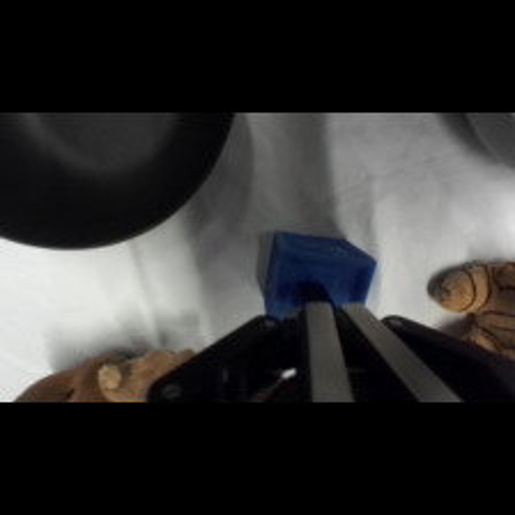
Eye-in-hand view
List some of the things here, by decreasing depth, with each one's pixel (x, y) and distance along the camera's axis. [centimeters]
- black bowl: [67, 180]; 18.0 cm
- blue block: [297, 263]; 15.6 cm

